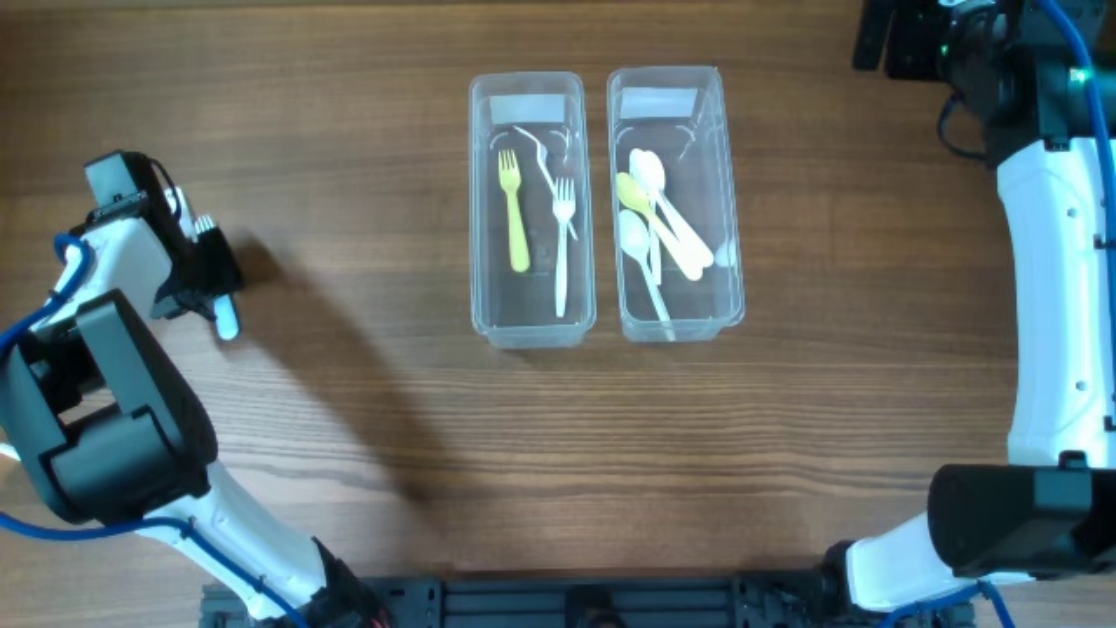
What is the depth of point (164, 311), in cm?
83.5
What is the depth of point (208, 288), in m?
0.841
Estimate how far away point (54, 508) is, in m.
0.479
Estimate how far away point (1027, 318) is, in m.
0.453
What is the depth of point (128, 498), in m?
0.499
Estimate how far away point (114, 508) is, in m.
0.504
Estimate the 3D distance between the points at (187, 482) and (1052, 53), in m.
0.575
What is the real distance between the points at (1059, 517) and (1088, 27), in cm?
29.0
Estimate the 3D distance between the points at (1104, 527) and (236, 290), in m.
0.795
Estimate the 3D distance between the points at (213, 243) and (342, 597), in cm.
40.0
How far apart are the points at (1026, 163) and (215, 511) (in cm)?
55.6
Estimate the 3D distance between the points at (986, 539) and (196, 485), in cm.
47.8
